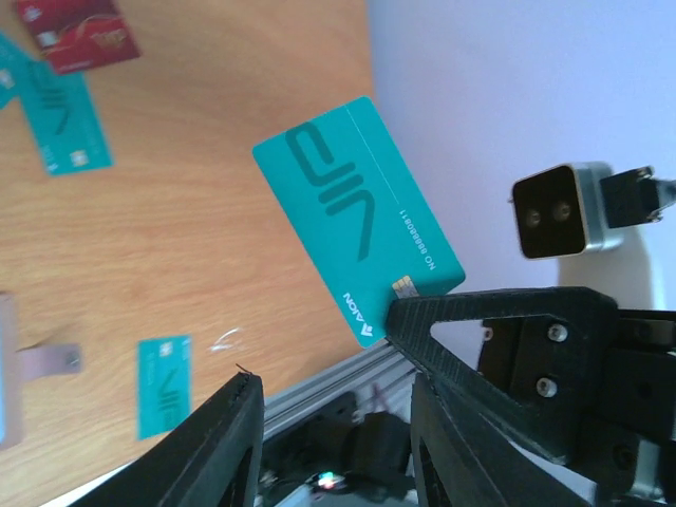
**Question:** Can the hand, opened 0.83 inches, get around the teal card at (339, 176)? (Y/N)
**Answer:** N

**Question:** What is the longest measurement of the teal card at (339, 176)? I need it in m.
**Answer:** 0.075 metres

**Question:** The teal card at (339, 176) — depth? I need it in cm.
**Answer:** 15.4 centimetres

